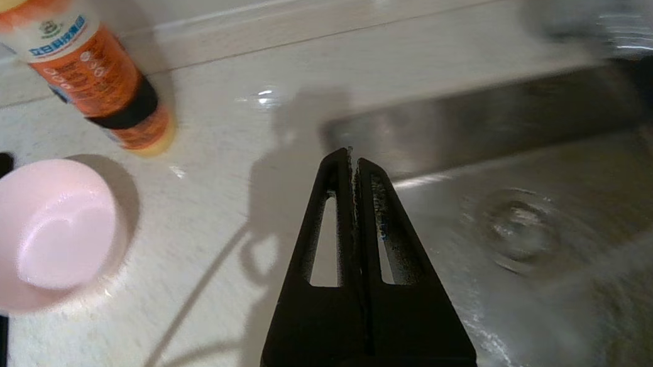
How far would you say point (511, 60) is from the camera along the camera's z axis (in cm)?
42.6

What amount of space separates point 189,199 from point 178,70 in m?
0.148

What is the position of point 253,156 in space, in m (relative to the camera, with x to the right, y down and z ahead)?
(-0.067, -0.024, 0.384)

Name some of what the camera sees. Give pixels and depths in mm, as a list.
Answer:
- pink bowl (41,234): 355 mm
- orange soap bottle (76,57): 245 mm

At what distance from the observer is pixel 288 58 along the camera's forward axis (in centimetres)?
42.9

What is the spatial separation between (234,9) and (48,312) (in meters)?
0.317

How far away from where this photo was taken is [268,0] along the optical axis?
0.401 meters

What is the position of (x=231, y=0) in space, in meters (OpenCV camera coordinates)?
(-0.090, -0.175, 0.392)

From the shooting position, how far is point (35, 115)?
40.0 cm

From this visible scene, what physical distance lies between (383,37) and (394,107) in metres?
0.086

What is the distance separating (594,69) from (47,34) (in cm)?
47.8

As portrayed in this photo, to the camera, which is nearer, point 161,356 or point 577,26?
point 161,356

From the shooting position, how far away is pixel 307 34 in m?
0.433

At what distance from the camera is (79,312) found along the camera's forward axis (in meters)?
0.330

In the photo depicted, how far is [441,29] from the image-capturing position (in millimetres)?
441

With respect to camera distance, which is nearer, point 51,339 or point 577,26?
point 51,339

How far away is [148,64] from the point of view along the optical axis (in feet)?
1.360
